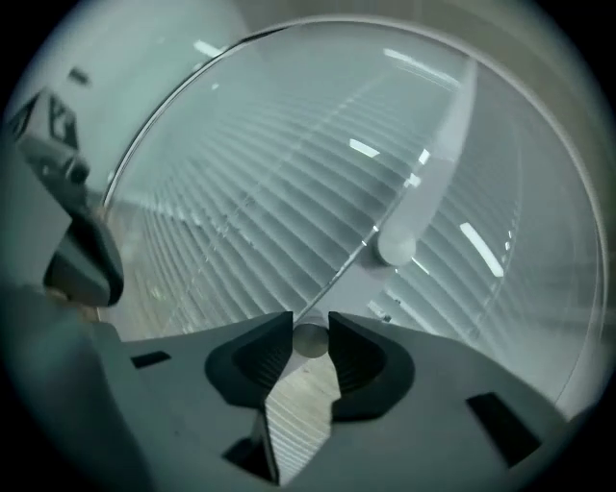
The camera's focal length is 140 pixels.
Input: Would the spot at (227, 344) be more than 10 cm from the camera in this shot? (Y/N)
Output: N
